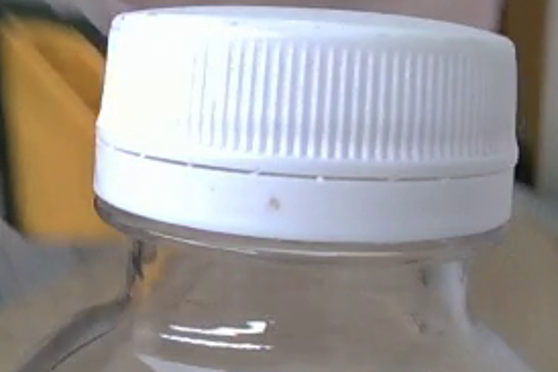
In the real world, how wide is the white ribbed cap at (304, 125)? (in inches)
0.7 in.
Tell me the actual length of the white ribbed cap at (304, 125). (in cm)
3.9 cm.
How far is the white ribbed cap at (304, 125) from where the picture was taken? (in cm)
6.5 cm.
